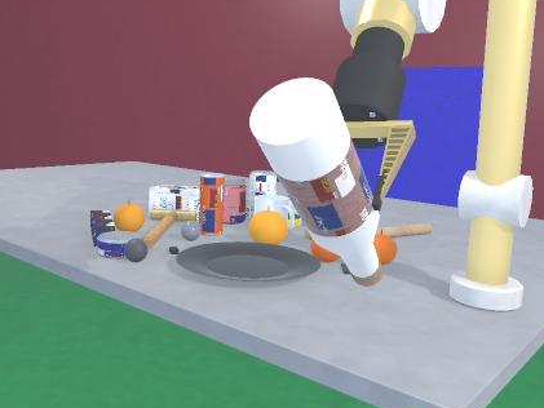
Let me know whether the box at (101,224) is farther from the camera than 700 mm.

yes

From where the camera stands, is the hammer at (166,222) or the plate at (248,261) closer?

the plate

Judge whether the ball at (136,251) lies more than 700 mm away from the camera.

yes

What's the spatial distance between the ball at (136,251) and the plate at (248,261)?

203 mm

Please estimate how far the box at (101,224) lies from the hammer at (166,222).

157 mm

